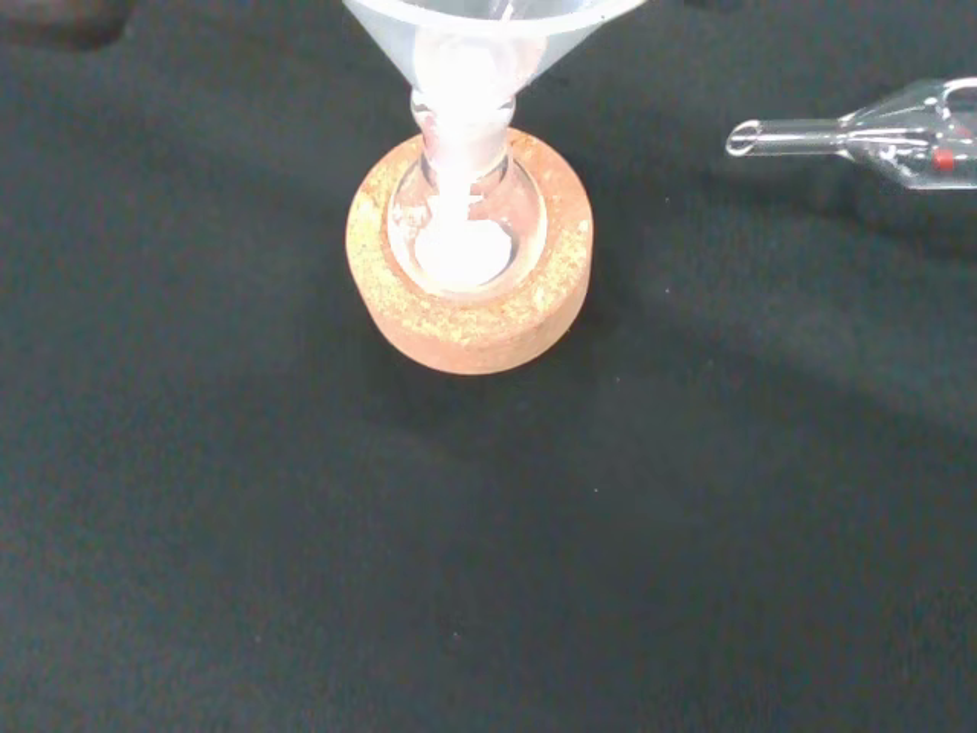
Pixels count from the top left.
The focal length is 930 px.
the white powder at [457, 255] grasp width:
2.9cm
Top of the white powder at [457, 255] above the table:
4.3cm
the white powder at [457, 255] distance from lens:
28.6cm
